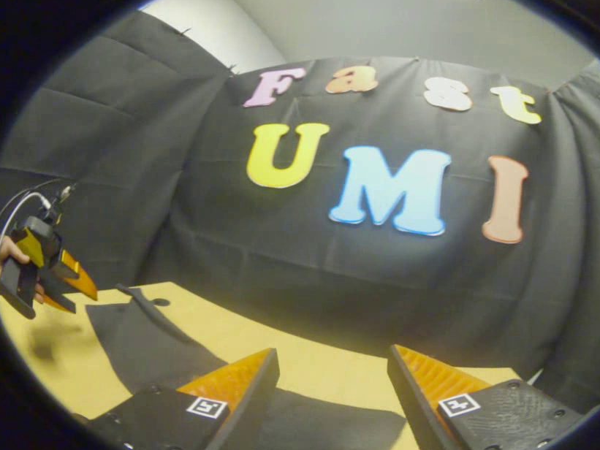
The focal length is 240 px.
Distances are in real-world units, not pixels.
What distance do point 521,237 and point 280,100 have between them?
116.3 cm

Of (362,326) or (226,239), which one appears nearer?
(362,326)

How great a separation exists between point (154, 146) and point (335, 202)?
1.061 m

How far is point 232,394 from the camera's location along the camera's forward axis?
82 mm

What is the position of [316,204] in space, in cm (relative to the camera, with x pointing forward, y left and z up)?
(79.5, -5.5, 7.7)

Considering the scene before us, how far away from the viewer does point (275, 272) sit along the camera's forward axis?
2.575 ft

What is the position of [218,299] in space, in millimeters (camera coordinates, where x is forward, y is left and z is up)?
(843, 320, -309)

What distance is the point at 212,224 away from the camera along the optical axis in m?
0.938

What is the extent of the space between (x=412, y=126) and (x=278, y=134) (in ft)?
1.716

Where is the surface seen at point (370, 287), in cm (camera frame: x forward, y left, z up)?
(66.6, -20.6, -20.5)

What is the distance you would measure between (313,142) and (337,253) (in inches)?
19.01

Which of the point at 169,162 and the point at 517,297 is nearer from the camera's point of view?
the point at 517,297

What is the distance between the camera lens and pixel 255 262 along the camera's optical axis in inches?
32.31

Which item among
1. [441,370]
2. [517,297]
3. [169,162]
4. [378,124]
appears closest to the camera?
[441,370]

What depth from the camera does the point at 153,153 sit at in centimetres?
109.0

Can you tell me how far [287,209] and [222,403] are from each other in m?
0.776

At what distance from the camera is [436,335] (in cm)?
56.8

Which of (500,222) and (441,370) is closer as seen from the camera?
(441,370)

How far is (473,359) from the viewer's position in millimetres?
497

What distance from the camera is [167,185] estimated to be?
1.167 meters

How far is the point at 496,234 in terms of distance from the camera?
0.574m

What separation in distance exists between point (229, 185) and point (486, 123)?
42.40 inches

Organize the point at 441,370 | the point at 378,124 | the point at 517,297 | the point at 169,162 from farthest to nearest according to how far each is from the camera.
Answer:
the point at 169,162
the point at 378,124
the point at 517,297
the point at 441,370
